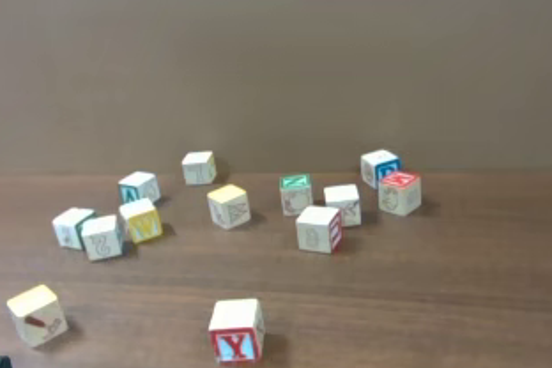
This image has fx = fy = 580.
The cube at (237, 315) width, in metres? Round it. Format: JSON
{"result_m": 0.04}
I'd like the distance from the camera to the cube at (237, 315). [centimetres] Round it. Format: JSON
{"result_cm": 38}
